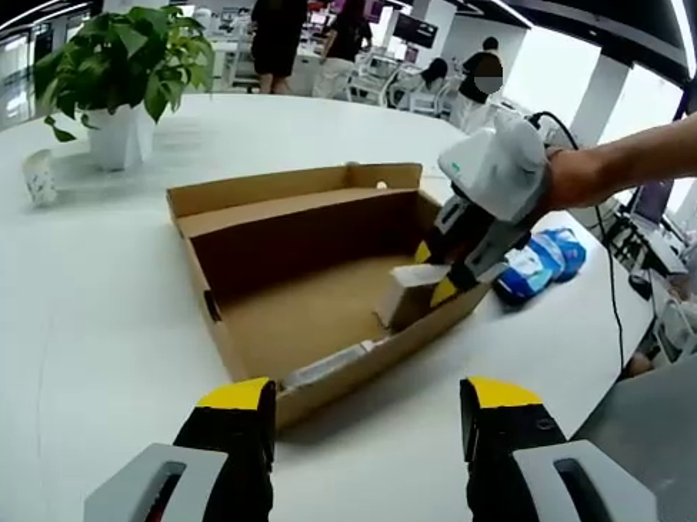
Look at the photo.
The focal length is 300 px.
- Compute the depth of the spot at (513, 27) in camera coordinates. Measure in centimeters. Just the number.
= 394.7
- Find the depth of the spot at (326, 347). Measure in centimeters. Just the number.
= 28.1
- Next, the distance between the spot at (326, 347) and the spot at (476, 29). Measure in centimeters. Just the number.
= 721.8
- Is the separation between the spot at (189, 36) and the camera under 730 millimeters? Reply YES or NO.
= YES
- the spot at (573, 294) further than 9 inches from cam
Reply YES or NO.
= YES
